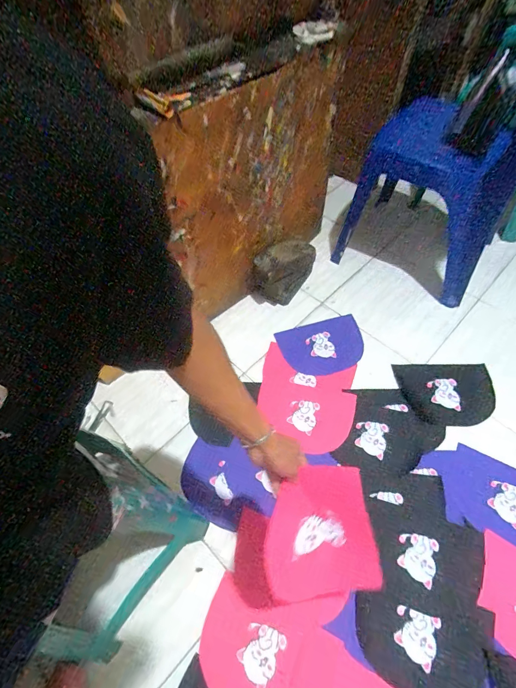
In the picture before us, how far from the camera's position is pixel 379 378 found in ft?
3.675

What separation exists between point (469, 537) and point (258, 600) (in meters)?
0.535

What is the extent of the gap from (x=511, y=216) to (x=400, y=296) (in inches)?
23.50

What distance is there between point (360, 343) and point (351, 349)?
0.040 meters

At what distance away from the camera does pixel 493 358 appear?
4.368 feet

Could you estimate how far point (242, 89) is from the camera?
715 mm

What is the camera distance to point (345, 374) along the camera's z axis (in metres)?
1.103

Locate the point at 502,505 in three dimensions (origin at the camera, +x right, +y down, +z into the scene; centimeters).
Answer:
(62.9, 41.4, 87.9)

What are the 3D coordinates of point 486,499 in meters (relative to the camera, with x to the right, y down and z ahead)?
(0.594, 0.405, 0.890)

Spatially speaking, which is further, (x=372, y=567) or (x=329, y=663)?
(x=329, y=663)

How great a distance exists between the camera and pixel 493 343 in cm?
133.5

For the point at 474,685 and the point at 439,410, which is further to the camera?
the point at 439,410

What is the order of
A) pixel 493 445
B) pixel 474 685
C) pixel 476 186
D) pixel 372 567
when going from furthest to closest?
1. pixel 476 186
2. pixel 493 445
3. pixel 474 685
4. pixel 372 567

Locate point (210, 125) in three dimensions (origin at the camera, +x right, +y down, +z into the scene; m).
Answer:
(-0.101, -0.467, 0.730)

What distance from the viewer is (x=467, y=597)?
776 mm

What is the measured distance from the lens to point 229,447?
97.7 cm

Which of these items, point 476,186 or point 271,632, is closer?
point 271,632

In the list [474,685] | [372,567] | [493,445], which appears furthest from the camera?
[493,445]

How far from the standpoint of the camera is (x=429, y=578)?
79.7 cm

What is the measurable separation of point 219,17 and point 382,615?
1321 mm

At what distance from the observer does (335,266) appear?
1401 millimetres

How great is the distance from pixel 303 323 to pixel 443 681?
0.975 meters

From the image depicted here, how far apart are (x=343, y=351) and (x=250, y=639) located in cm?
80.0
